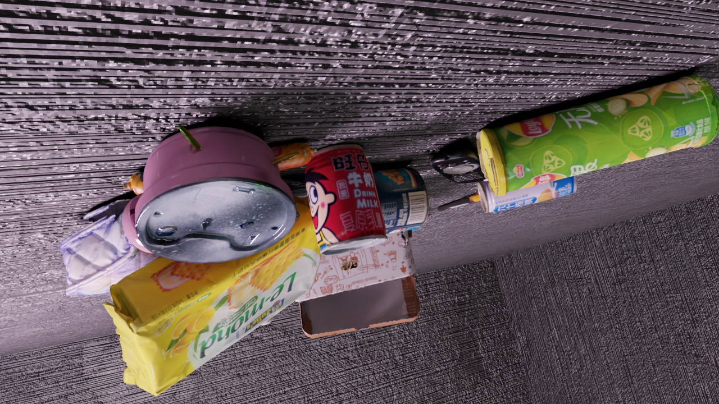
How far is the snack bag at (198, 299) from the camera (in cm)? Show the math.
Endpoints: (121, 350), (315, 233)
Real size ≈ 23.8 cm
Size in the image = √((315 - 121)² + (350 - 233)²) = 227 px
Focal length ≈ 520 px
Depth = focal length × real size / size in the image = 520 × 23.8 / 227 = 54.5 cm
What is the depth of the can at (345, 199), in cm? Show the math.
Endpoints: (331, 146), (355, 250)
Real size ≈ 10.3 cm
Size in the image = √((355 - 331)² + (250 - 146)²) = 107 px
Depth = focal length × real size / size in the image = 520 × 10.3 / 107 = 50.1 cm
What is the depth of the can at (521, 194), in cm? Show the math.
Endpoints: (479, 196), (575, 191)
Real size ≈ 14.5 cm
Size in the image = √((575 - 479)² + (196 - 191)²) = 96 px
Depth = focal length × real size / size in the image = 520 × 14.5 / 96 = 78.5 cm
